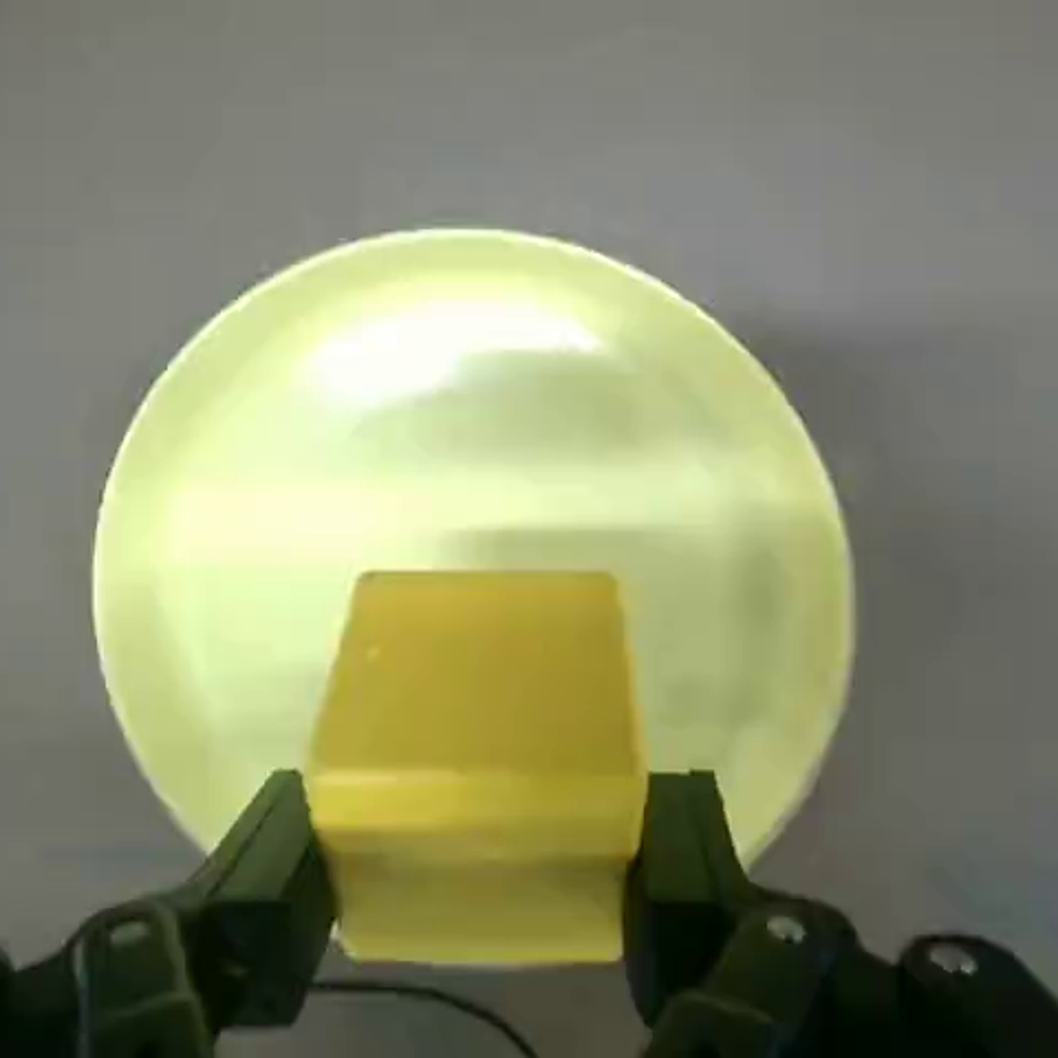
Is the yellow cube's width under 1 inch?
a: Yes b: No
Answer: b
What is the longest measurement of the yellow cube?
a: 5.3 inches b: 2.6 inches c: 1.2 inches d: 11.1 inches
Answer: b
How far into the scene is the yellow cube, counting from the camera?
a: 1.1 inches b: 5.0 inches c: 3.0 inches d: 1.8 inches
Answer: b
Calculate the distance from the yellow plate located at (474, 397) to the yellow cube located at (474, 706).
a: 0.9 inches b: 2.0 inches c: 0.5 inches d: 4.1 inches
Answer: d
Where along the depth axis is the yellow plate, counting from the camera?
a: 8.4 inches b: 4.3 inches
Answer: a
